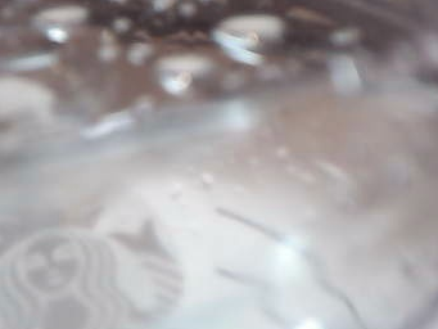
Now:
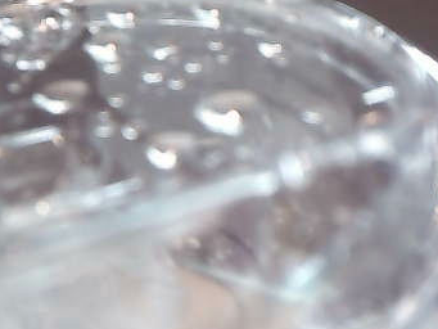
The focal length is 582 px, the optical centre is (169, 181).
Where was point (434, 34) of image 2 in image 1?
out of view
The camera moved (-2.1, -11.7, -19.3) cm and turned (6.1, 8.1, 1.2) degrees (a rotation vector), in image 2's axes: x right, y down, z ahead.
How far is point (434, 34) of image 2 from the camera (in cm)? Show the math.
In image 1: out of view, so can't triangulate
Estimated depth ~ 33.0 cm
